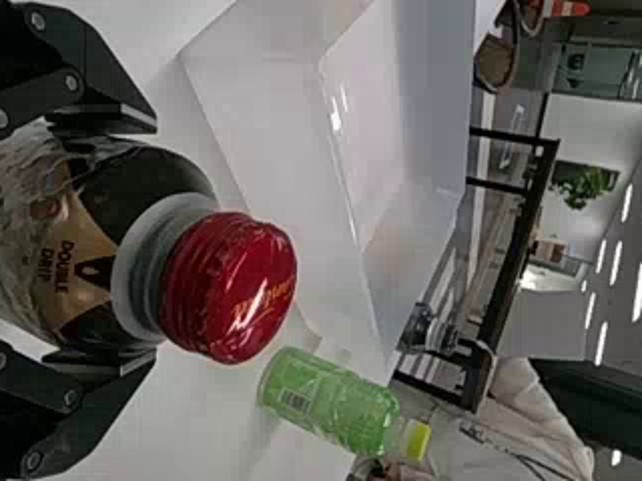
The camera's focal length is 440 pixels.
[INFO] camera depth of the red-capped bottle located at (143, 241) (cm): 12.0
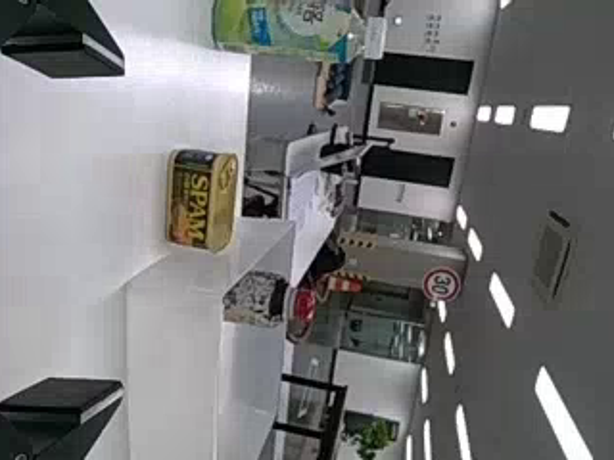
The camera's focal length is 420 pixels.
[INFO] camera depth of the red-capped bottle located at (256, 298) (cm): 44.4
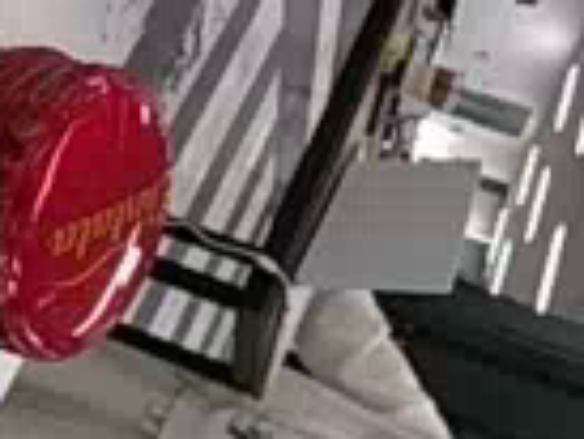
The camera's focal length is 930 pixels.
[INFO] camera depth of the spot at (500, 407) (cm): 207.2
